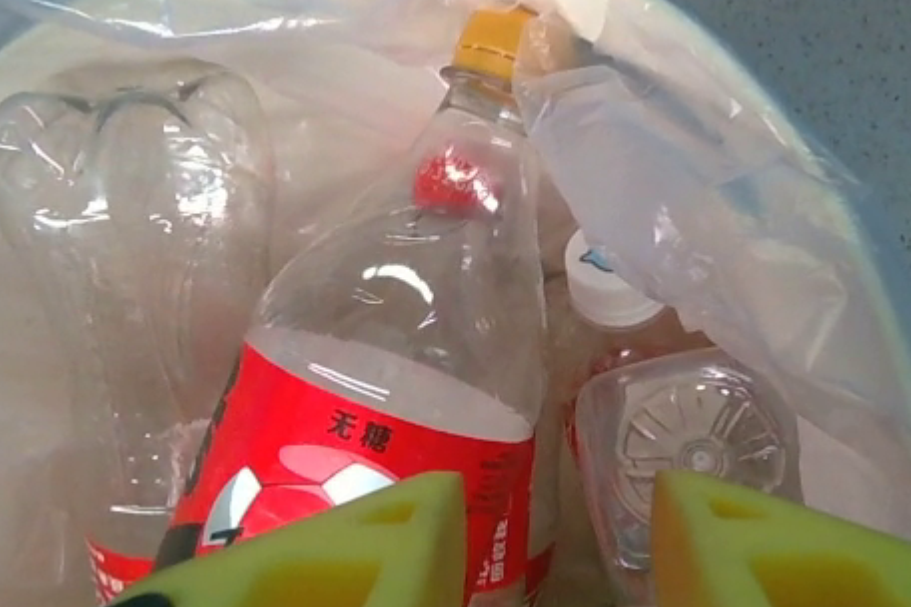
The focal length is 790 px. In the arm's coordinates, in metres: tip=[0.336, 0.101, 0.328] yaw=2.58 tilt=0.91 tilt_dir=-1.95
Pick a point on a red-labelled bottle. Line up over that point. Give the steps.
Red-labelled bottle: pixel (374, 416)
Going straight down, the gripper lands at: (713, 560)
Error right in the picture ~ -0.048 m
Error up in the picture ~ 0.022 m
Picture right, in the arm's axes = (cos(yaw), sin(yaw)) = (cos(2.58), sin(2.58)) = (-0.846, 0.533)
Picture up, in the arm's axes = (-sin(yaw), cos(yaw)) = (-0.533, -0.846)
Move = error right * picture right + error up * picture up = -0.048 * (-0.846, 0.533) + 0.022 * (-0.533, -0.846) = (0.029, -0.044) m
Goal = tip + move = (0.336, 0.101) + (0.029, -0.044) = (0.365, 0.057) m
Distance to move = sqrt(0.029**2 + (-0.044)**2) = 0.053 m
Lined up already (within 0.02 m)? 0.053 >= 0.02, so no
